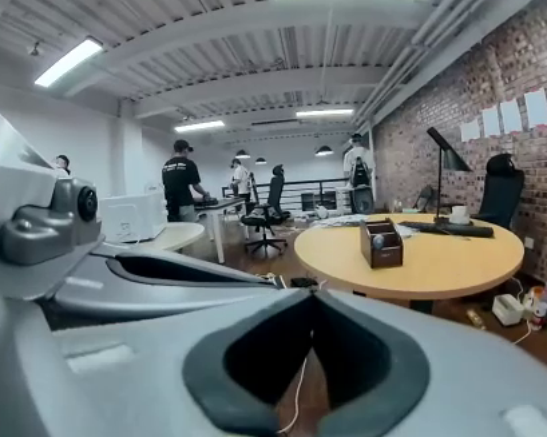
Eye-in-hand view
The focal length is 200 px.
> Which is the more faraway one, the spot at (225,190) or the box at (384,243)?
spot at (225,190)
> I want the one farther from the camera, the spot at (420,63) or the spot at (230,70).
spot at (230,70)
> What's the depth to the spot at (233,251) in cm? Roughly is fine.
325
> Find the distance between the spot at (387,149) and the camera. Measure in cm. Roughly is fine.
406
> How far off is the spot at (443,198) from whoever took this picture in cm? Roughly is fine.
222
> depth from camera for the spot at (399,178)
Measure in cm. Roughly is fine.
362
